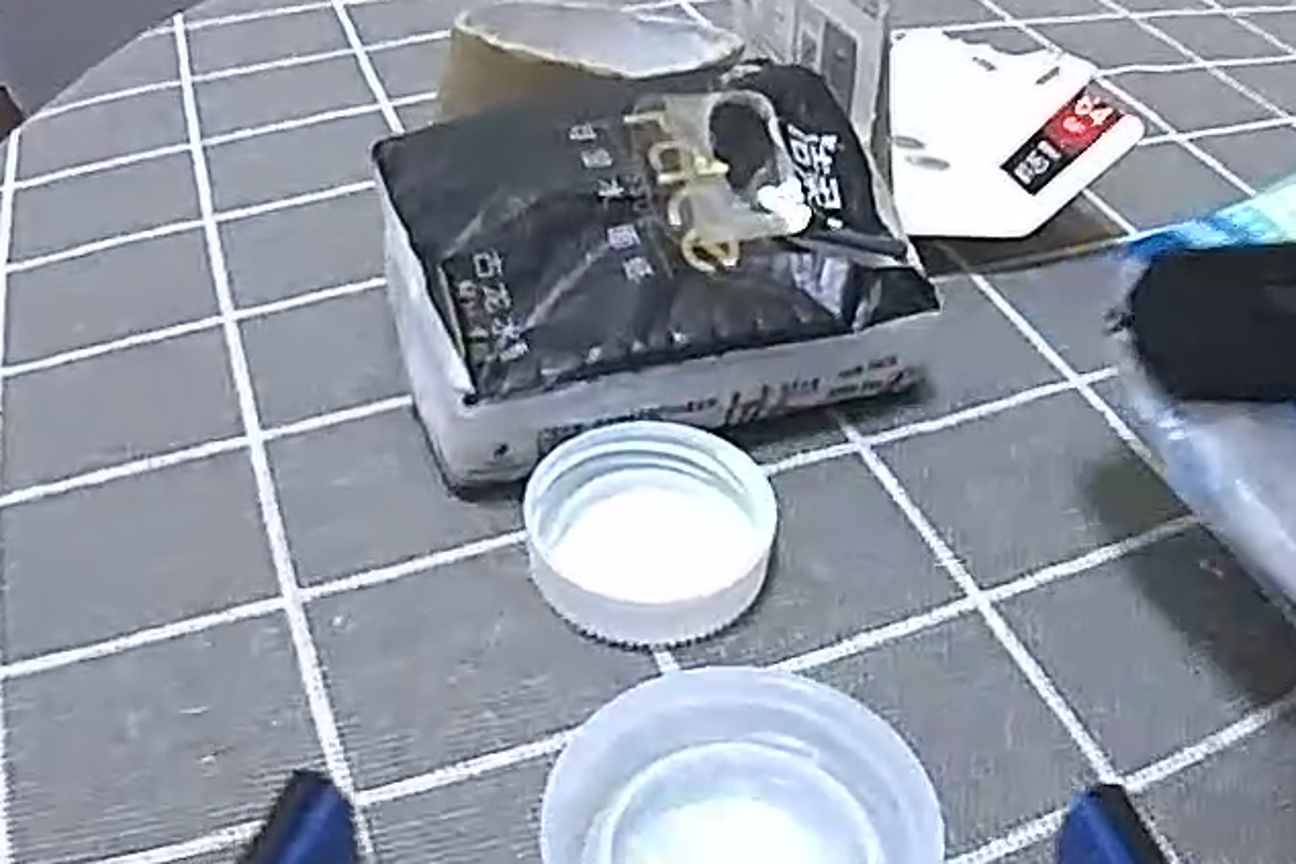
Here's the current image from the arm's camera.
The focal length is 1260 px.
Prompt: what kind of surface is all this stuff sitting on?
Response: it's on a grey surface with a grid of white lines.

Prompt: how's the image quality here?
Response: a bit blurry, with blown-out whites

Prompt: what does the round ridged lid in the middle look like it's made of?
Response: white plastic

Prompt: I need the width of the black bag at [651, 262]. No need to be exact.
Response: 71 millimeters

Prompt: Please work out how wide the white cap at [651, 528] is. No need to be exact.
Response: 31 millimeters

